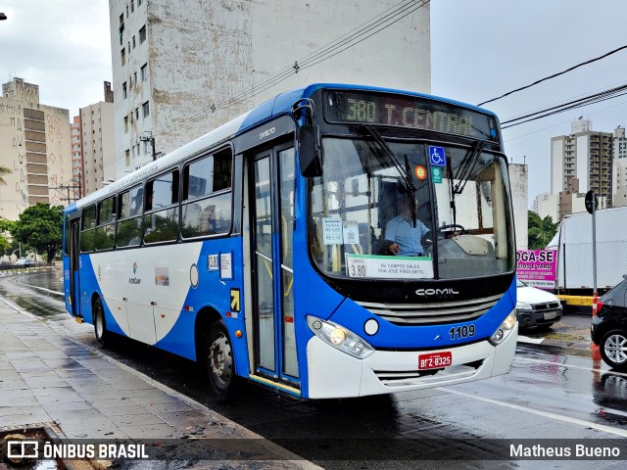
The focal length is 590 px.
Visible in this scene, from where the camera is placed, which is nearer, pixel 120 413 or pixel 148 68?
pixel 120 413

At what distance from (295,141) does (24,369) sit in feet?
21.6

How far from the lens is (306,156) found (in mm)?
5258

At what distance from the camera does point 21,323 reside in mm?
17188

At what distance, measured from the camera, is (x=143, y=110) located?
4553 cm

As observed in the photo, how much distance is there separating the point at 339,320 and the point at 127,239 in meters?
6.63

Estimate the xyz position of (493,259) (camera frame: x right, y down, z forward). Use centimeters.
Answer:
(189, 26, 616)

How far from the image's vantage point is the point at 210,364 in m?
7.64

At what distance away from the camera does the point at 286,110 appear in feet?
19.7

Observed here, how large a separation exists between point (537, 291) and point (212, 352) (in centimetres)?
987

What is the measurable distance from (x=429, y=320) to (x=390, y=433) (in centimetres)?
143

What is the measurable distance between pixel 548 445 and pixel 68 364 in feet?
25.8

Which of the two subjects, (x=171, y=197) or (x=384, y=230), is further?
(x=171, y=197)

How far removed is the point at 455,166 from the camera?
20.0 ft

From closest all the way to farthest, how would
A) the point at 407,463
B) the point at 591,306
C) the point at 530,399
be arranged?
1. the point at 407,463
2. the point at 530,399
3. the point at 591,306

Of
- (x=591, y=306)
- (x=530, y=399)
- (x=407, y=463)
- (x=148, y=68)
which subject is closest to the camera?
(x=407, y=463)

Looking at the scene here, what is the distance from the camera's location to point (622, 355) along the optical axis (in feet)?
30.7

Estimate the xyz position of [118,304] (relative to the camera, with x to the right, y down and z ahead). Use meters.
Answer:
(-3.87, 1.37, 11.59)

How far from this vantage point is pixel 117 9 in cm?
5062

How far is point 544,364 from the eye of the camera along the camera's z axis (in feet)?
33.7

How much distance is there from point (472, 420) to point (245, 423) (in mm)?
2565

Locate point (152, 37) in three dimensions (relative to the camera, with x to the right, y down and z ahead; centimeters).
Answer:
(-1196, -1466, 4344)

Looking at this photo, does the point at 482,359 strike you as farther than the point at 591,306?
No
